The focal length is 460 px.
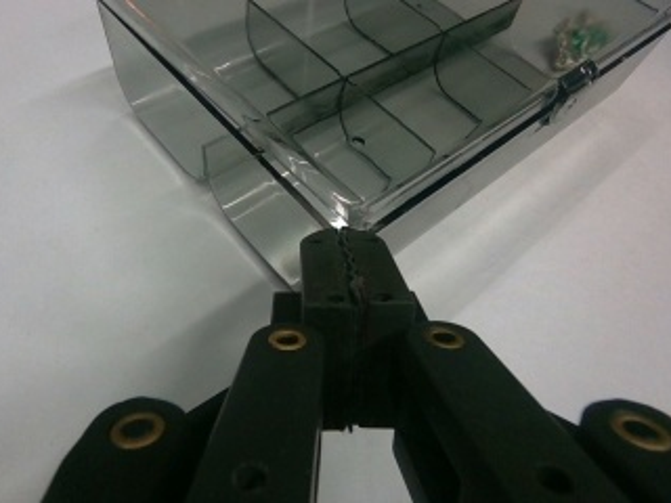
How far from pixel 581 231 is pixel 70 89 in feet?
0.69

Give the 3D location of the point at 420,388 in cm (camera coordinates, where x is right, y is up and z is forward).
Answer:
(1.2, -2.0, 6.8)

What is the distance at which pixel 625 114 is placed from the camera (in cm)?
23.2

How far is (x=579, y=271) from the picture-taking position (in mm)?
173

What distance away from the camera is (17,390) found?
0.11 m

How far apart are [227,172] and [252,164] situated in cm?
1.9

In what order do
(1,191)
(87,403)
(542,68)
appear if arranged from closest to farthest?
(87,403)
(1,191)
(542,68)

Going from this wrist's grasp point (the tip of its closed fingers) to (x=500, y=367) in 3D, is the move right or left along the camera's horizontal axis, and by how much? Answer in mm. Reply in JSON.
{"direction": "right", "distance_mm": 24}

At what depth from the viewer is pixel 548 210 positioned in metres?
0.19

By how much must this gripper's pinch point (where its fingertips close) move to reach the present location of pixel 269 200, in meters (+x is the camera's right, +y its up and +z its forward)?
(-0.017, 0.021, 0.007)

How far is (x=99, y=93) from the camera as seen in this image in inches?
6.93

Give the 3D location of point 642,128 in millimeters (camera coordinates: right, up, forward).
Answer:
(145, 58, 229)

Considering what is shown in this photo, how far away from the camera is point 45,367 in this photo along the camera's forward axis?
0.12m

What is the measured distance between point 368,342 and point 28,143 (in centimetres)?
15.2

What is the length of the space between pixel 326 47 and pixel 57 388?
0.18 metres

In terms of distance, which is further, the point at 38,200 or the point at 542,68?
the point at 542,68

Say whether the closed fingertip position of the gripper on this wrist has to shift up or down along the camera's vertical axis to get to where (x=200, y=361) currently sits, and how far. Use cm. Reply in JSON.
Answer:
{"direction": "down", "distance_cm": 2.4}

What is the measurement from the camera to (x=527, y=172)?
7.74 inches

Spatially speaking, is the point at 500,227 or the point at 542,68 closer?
the point at 500,227

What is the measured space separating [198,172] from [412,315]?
0.343 ft

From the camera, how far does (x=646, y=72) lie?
0.840 ft

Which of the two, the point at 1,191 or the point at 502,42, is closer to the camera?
the point at 1,191

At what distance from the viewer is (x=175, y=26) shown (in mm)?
167

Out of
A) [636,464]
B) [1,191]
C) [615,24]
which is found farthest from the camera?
[615,24]

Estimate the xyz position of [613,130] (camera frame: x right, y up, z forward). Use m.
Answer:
(0.129, 0.056, 0.223)

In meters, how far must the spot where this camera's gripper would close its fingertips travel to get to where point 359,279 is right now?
0.03

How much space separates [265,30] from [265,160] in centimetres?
10.0
